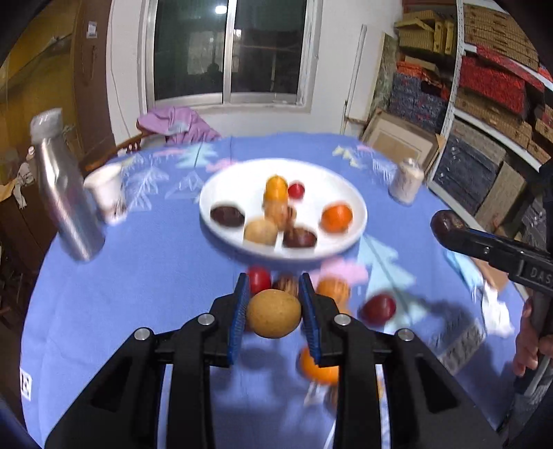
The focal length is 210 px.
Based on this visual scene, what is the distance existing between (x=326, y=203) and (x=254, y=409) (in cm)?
31.9

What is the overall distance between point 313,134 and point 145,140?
1039 millimetres

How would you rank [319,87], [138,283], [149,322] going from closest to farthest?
[149,322]
[138,283]
[319,87]

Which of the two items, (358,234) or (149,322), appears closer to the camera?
(149,322)

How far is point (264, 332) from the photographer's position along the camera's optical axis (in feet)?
0.32

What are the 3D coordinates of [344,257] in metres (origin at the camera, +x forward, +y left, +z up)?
(0.278, -0.097, -0.041)

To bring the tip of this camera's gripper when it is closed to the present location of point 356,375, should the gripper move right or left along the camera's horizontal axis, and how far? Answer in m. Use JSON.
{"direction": "right", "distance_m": 0.025}

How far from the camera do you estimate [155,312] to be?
0.633ft

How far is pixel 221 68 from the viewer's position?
110.4cm

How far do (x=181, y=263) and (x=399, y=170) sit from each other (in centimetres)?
44.1

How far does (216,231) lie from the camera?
24.5cm

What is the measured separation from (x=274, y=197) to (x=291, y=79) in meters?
1.42

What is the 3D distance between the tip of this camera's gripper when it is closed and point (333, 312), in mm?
53

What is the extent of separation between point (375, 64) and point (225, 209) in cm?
168.1

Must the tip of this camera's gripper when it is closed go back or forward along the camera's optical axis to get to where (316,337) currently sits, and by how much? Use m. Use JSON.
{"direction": "back", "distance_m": 0.058}

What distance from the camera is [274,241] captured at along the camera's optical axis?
0.26 metres

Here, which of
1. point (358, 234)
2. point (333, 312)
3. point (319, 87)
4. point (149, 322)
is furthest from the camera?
point (319, 87)

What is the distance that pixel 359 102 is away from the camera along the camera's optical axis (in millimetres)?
1327

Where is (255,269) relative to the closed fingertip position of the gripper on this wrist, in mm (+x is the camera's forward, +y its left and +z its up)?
(89, 18, -10)

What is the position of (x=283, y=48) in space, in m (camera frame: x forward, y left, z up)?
(1.099, -0.071, 1.259)

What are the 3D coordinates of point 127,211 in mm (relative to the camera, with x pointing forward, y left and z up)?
(307, 255, 29)

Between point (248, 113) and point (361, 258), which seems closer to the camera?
point (361, 258)

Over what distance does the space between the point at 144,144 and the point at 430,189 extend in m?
1.86

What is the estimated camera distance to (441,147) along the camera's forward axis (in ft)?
2.95

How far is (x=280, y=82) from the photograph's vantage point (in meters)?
1.28

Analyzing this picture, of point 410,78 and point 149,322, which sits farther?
point 410,78

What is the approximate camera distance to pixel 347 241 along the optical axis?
247 millimetres
